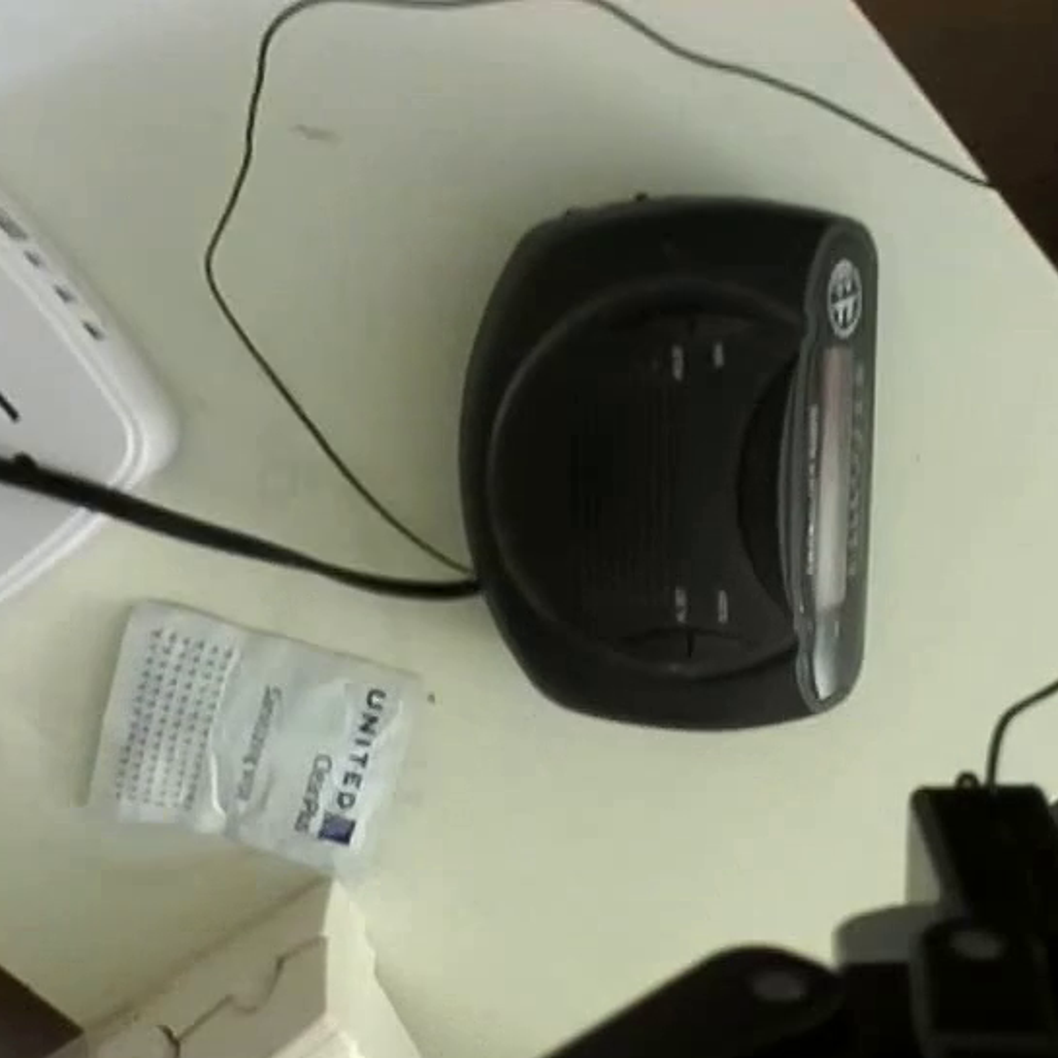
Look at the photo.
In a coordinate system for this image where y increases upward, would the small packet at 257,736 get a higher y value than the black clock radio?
no
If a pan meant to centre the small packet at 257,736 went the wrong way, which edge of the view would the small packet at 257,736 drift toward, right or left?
left
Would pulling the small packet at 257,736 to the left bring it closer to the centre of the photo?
no
